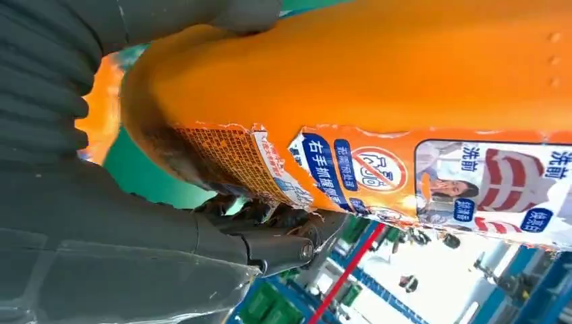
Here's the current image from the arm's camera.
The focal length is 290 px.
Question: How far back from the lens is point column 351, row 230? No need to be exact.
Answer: 2.5 meters.

